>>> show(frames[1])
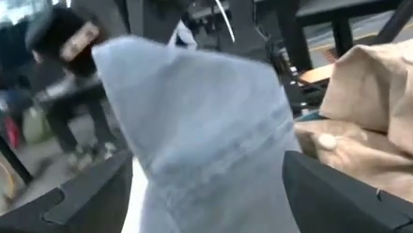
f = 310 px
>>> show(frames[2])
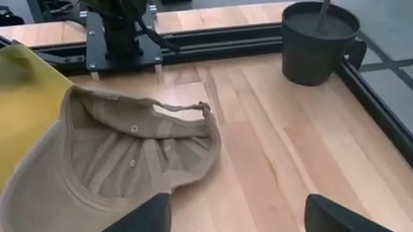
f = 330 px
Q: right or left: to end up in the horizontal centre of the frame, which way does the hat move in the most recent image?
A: right
